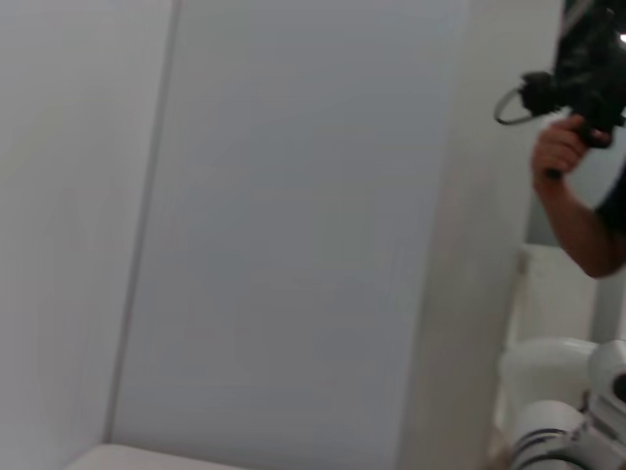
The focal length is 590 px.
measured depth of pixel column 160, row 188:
78.4 centimetres
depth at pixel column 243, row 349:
78.2 centimetres
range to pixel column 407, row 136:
75.9 centimetres
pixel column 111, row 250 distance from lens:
72.8 centimetres
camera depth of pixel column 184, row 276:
78.5 centimetres
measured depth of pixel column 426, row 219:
75.9 centimetres
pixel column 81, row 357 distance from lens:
70.0 centimetres
